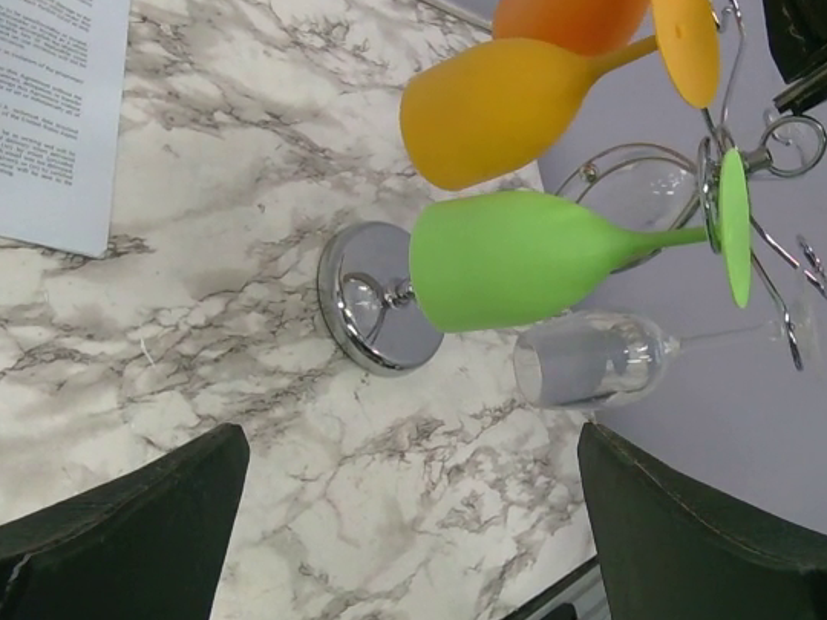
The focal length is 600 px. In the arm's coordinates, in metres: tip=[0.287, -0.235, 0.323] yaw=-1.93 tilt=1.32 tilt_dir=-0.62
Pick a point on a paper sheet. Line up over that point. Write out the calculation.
Paper sheet: pixel (34, 54)
Spot straight below the gripper: (59, 510)
Gap right in the image ≈ -0.071 m
Gap up in the image ≈ 0.288 m
Image right, in the arm's axes = (cos(yaw), sin(yaw)) = (cos(-1.93), sin(-1.93)) = (-0.352, -0.936)
Image up, in the arm's axes = (-sin(yaw), cos(yaw)) = (0.936, -0.352)
Move = gap right × image right + gap up × image up = -0.071 × (-0.352, -0.936) + 0.288 × (0.936, -0.352) = (0.295, -0.035) m
New position = tip + move = (0.287, -0.235) + (0.295, -0.035) = (0.582, -0.270) m
Length of the move = √(0.295² + (-0.035)²) = 0.297 m
Lined up before moving (within 0.02 m)? 0.297 ≥ 0.02, so no
